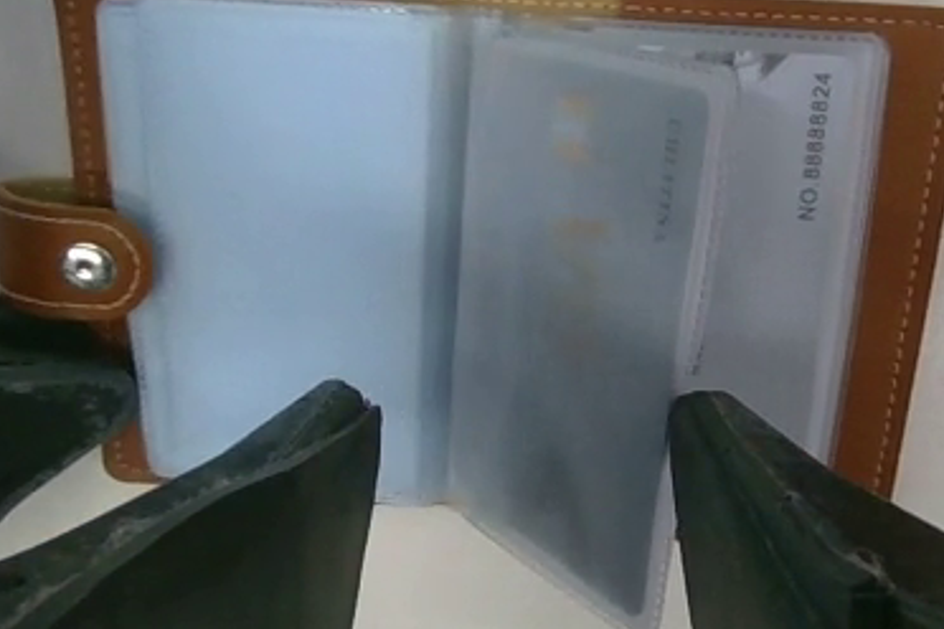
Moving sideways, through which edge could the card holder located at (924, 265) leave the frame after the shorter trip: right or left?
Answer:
right
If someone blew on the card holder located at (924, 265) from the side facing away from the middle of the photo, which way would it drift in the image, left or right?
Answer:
left
